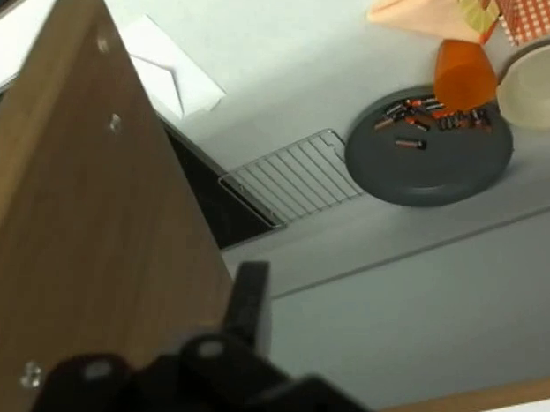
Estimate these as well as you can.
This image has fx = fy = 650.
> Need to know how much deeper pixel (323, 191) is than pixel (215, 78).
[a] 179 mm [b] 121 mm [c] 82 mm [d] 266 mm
a
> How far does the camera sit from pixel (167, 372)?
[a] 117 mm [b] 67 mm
a
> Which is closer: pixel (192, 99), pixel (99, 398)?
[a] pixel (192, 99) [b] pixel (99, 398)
b
